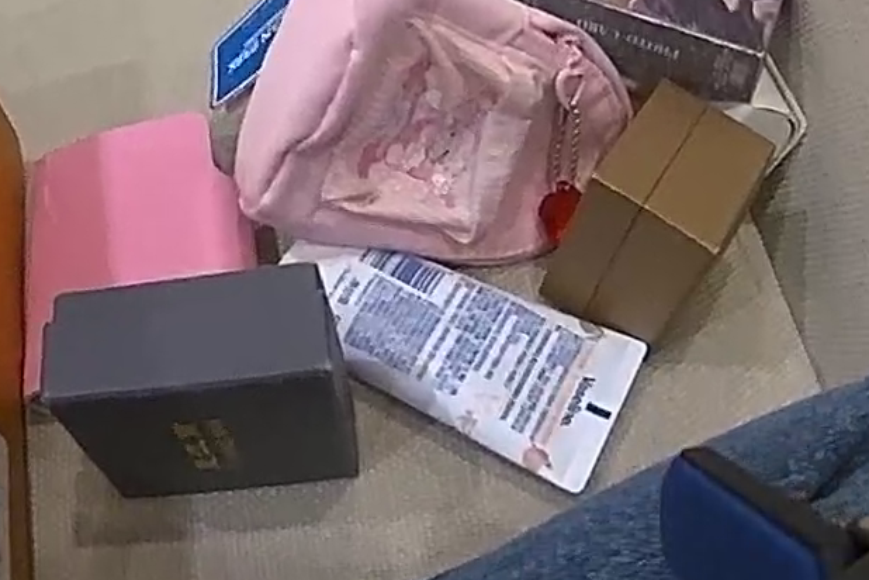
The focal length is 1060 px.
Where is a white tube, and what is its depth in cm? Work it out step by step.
Location: (485, 366)
Edge pixels: (433, 420), (485, 283)
Size in pixels = sqrt((485 - 433)^2 + (420 - 283)^2) = 147 px
Real size ≈ 4.7 cm
Distance = focal length * real size / size in pixels = 1060 * 4.7 / 147 = 33.9 cm
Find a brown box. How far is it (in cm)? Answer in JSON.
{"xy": [653, 199], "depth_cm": 31.2}
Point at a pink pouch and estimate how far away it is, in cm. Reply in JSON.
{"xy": [416, 130], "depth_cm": 32.9}
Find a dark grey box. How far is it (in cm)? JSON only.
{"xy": [203, 382], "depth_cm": 27.3}
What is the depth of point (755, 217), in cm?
37.4
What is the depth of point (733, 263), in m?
0.37
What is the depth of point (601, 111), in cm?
33.2
